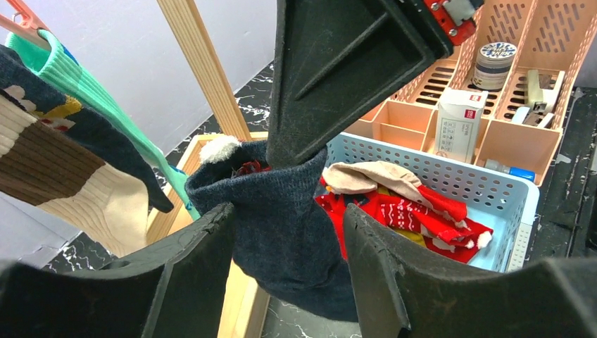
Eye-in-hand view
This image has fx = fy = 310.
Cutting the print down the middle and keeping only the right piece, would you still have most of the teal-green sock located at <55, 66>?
no
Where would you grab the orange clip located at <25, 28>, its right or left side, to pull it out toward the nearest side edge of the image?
left
